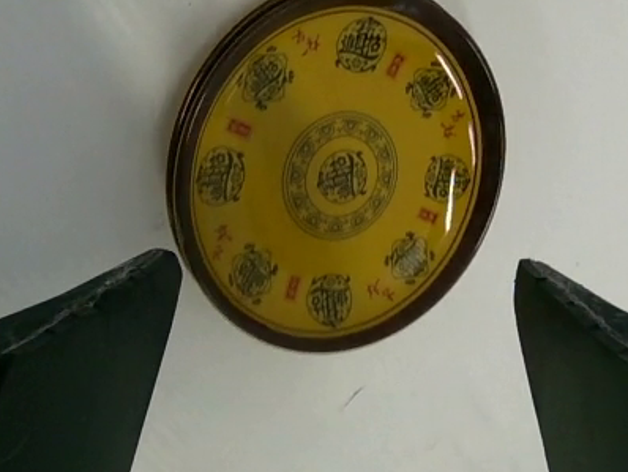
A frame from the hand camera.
Give the range difference of the point at (302, 314) relative to the point at (2, 35). Roughly is fine. Reply in plain English.
About 8 centimetres further away.
How much is the distance from the point at (482, 277) to the point at (93, 40)? Roughly is fine. Reply in plain English.
That's roughly 23 centimetres.
How far away does the point at (578, 155) sit from the point where this was shot? Roughly is fine. Reply in plain English.
Roughly 34 centimetres from the viewpoint.
Between the point at (2, 35) and the point at (578, 155), how far is it? Roughly is fine. Reply in plain English.
Best guess: 29 centimetres.
Say which is nearer to the lens: the point at (85, 449) or the point at (543, 133). Reply in plain English.
The point at (85, 449) is the nearer one.
Along the viewing direction, how far away is the point at (93, 40)? Roughly is fine. Reply in plain English.
Its depth is about 21 centimetres.
If I'm looking through this camera, how far away is the point at (482, 277)? Roughly is fine. Reply in plain English.
That's 33 centimetres.
How far apart, point to point, are the point at (543, 133) and the point at (85, 449)? Roughly is fine. Reply in plain English.
Approximately 28 centimetres.
